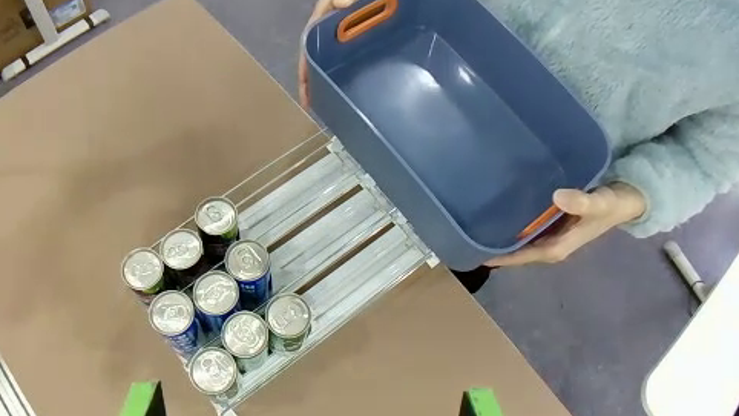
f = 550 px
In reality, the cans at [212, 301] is 5 cm wide.
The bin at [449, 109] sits 63 cm from the camera.
